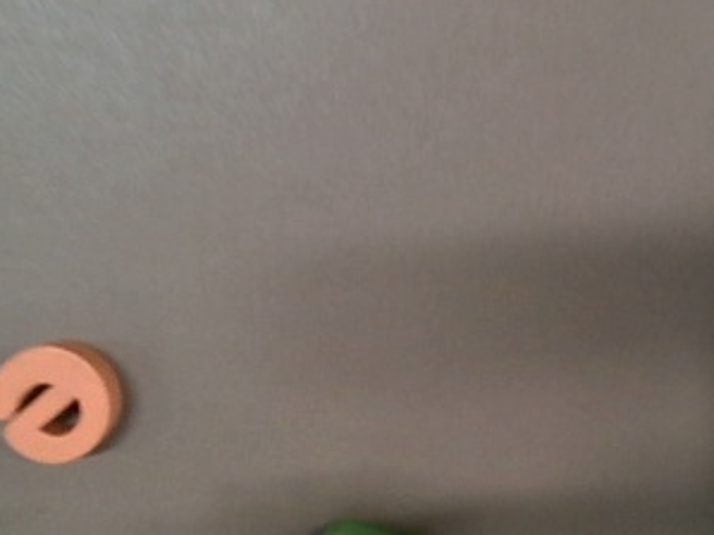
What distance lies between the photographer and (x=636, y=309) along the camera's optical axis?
0.196 m

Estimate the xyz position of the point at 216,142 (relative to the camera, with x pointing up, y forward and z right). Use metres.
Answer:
(0.027, 0.201, -0.030)

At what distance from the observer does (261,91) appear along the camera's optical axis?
19.9 cm

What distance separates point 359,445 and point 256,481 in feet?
0.080

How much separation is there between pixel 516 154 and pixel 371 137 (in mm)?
31

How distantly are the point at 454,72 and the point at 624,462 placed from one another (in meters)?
0.093

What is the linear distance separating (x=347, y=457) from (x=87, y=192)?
81mm

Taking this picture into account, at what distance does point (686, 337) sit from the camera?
196 mm

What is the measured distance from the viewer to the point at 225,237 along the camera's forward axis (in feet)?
0.669

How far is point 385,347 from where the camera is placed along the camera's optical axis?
0.667ft

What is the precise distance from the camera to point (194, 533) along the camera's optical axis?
213 mm

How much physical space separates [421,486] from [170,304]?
0.223ft

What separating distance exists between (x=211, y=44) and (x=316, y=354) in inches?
2.77

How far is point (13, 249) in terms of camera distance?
0.209m

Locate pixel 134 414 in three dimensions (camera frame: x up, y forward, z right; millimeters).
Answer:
(-32, 211, -48)

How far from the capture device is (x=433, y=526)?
20.7 cm

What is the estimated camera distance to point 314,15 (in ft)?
0.643

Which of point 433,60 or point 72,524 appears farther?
point 72,524

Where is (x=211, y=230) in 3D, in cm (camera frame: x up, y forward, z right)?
(0.8, 20.4, -3.1)
